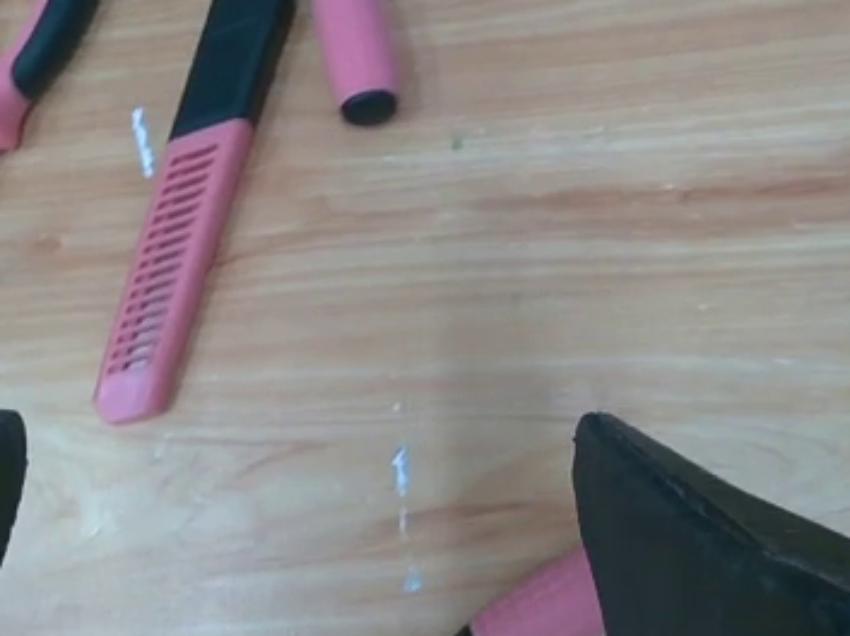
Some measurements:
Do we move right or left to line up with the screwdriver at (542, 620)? right
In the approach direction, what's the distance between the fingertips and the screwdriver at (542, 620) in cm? 1.6 centimetres
